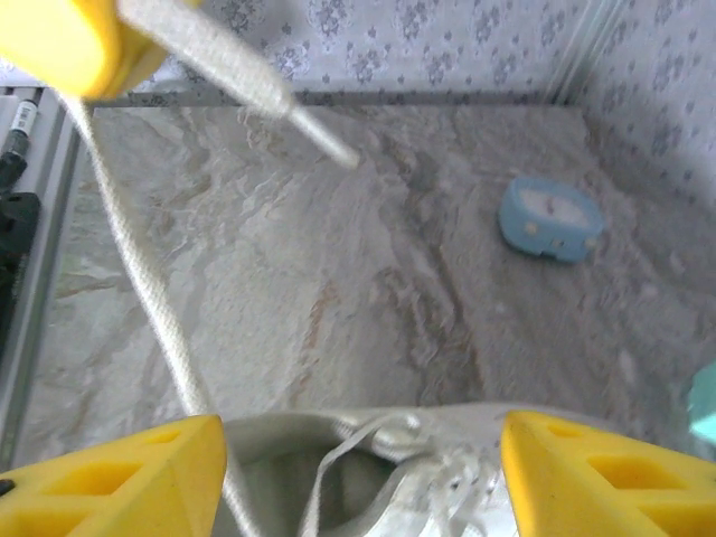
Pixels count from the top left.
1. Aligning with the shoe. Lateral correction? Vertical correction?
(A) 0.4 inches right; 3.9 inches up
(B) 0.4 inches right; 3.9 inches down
B
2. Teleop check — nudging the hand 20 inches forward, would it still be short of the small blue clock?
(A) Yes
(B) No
B
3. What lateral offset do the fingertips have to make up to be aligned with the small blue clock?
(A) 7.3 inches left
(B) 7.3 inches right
B
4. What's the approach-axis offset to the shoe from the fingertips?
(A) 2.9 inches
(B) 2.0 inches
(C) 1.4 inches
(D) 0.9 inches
A
